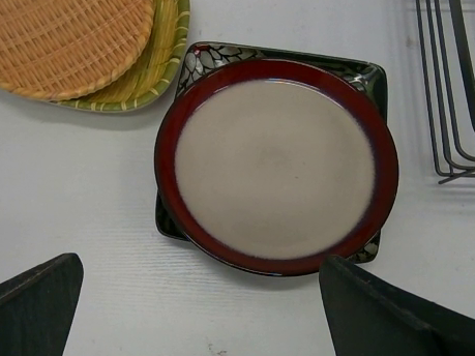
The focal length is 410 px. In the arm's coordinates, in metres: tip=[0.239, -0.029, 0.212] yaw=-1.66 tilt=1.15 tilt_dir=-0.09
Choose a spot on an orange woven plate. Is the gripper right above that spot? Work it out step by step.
Orange woven plate: at (52, 29)
Going straight down, the gripper lands at: (208, 298)
Gap right in the picture ≈ -0.150 m
Gap up in the picture ≈ 0.245 m
Picture right, in the arm's axes = (cos(yaw), sin(yaw)) = (cos(-1.66), sin(-1.66)) = (-0.089, -0.996)
Picture up, in the arm's axes = (-sin(yaw), cos(yaw)) = (0.996, -0.089)
Move = gap right * picture right + gap up * picture up = -0.150 * (-0.089, -0.996) + 0.245 * (0.996, -0.089) = (0.257, 0.128) m
New position = tip + move = (0.239, -0.029) + (0.257, 0.128) = (0.496, 0.099) m
Distance to move = sqrt(0.257^2 + 0.128^2) = 0.287 m
Lined up (within 0.02 m)? 0.287 >= 0.02, so no
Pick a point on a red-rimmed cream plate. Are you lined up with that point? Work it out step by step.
Red-rimmed cream plate: at (277, 166)
Going straight down, the gripper lands at: (208, 298)
Gap right in the picture ≈ 0.058 m
Gap up in the picture ≈ 0.111 m
Picture right, in the arm's axes = (cos(yaw), sin(yaw)) = (cos(-1.66), sin(-1.66)) = (-0.089, -0.996)
Picture up, in the arm's axes = (-sin(yaw), cos(yaw)) = (0.996, -0.089)
Move = gap right * picture right + gap up * picture up = 0.058 * (-0.089, -0.996) + 0.111 * (0.996, -0.089) = (0.105, -0.068) m
New position = tip + move = (0.239, -0.029) + (0.105, -0.068) = (0.344, -0.097) m
Distance to move = sqrt(0.105^2 + (-0.068)^2) = 0.125 m
Lined up (within 0.02 m)? 0.125 >= 0.02, so no
